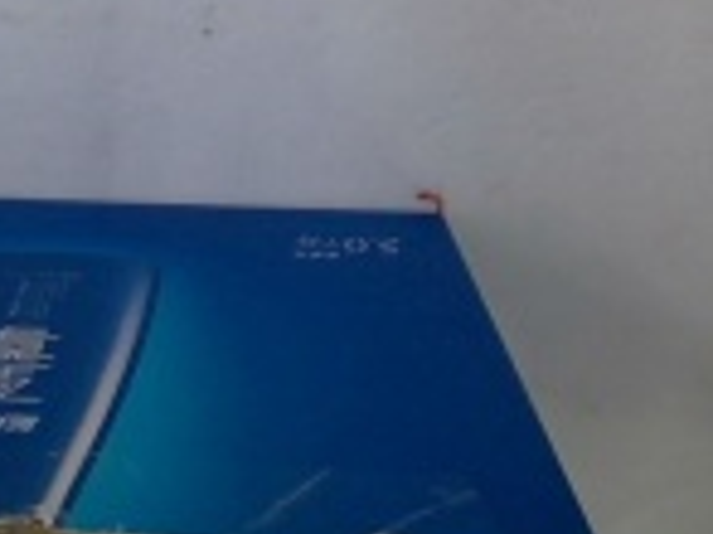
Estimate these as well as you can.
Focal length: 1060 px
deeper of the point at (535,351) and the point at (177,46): the point at (535,351)
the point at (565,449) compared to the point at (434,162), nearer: the point at (434,162)
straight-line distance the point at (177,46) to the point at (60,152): 0.053 m
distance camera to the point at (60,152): 0.333 m
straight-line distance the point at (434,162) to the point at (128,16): 0.110 m
